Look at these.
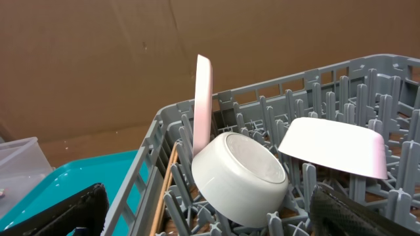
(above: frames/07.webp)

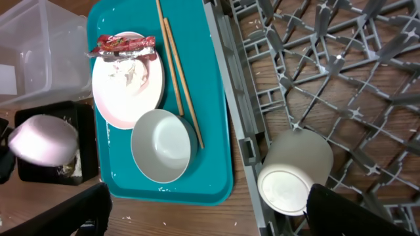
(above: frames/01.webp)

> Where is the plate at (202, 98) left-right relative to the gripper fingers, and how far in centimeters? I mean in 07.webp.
To line the gripper up with the plate at (202, 98), it needs to move 0.8 cm left.
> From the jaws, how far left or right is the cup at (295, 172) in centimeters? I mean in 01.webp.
To be in line with the cup at (295, 172), the fingertips should slide 7.9 cm right.
